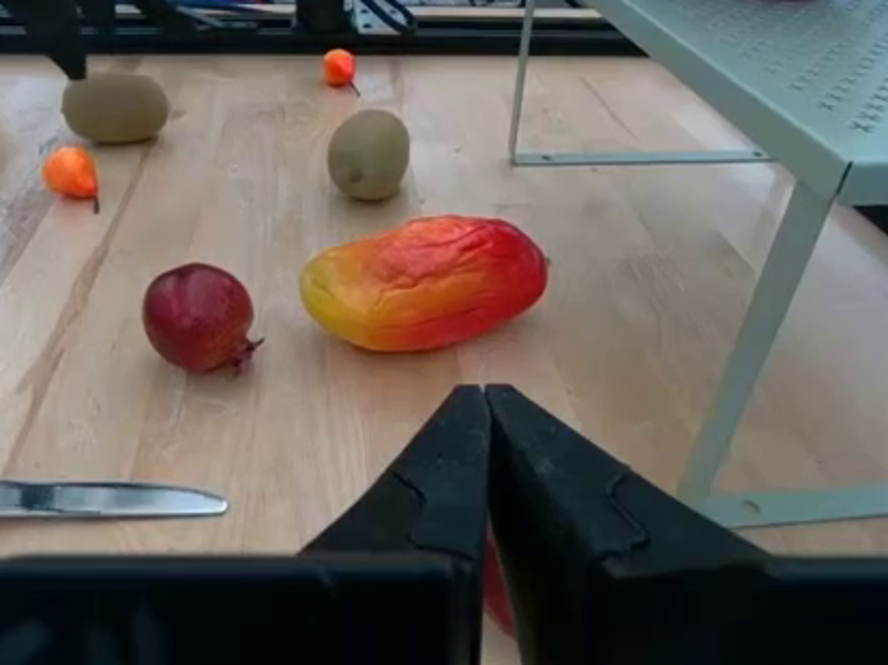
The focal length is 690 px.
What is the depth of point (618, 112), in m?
0.608
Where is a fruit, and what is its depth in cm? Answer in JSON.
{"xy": [406, 290], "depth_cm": 31.7}
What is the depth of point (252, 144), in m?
0.528
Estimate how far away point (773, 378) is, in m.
0.338
